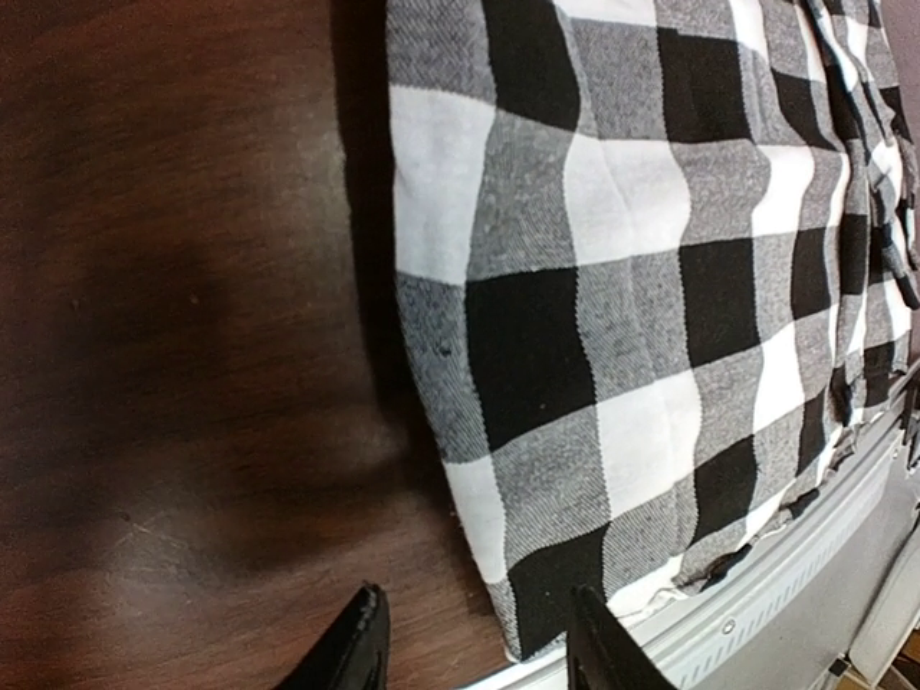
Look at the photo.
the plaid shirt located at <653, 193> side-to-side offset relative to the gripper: Right: 0.051 m
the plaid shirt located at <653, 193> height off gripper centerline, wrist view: Up: 0.078 m
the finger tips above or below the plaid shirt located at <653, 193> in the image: Below
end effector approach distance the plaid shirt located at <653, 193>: 0.076 m
